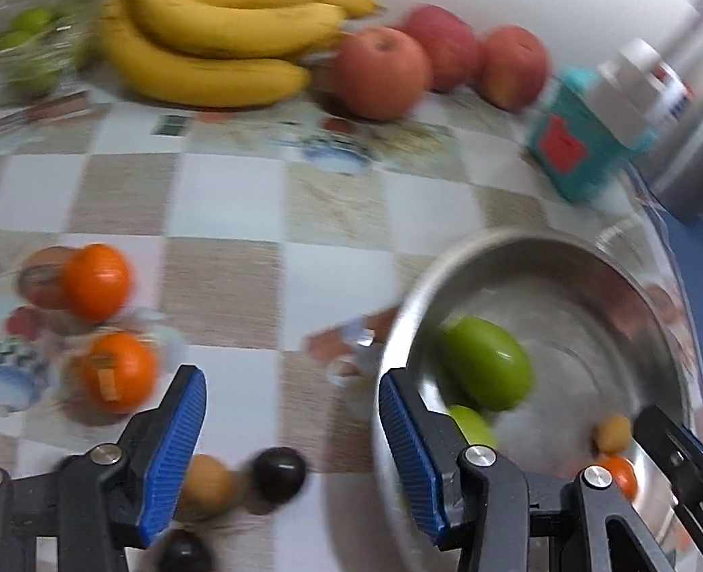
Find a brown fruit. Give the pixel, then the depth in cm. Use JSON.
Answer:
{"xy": [207, 483], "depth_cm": 15.3}

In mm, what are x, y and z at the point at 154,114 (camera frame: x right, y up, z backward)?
(-139, 124, -255)

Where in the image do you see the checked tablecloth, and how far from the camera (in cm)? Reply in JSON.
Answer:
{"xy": [227, 195], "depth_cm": 23.7}

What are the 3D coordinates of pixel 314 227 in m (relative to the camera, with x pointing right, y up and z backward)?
(-0.021, 0.034, -0.242)

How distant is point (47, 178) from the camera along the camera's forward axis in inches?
8.40

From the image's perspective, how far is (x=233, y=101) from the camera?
26.3 centimetres

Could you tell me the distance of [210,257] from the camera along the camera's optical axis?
8.60 inches

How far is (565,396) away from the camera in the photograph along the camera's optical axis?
23.3cm

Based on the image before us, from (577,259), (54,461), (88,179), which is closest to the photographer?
(54,461)

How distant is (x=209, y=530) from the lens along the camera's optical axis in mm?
161

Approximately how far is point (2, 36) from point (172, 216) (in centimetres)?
31.6

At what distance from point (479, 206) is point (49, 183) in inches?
11.58

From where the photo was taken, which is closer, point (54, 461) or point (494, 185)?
point (54, 461)

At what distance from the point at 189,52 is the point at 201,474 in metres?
0.26

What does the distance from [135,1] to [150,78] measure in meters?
0.06

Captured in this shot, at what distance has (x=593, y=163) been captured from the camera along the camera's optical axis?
27.4 cm

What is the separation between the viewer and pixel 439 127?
1.029ft

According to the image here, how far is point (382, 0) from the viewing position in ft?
1.09

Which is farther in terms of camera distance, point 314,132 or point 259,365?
point 314,132
